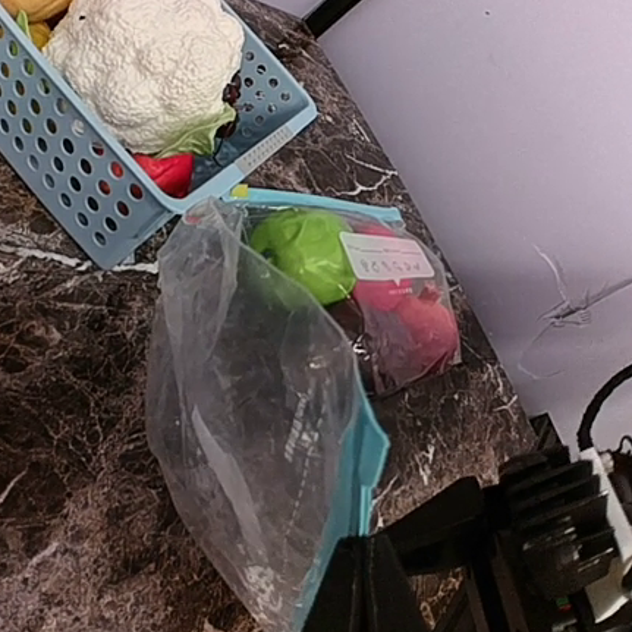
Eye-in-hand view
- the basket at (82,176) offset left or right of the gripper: left by 14 cm
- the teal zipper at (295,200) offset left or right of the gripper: left by 5 cm
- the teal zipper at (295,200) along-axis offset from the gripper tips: 29 cm
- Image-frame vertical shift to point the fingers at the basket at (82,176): up
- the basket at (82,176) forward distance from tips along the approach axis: 17 cm
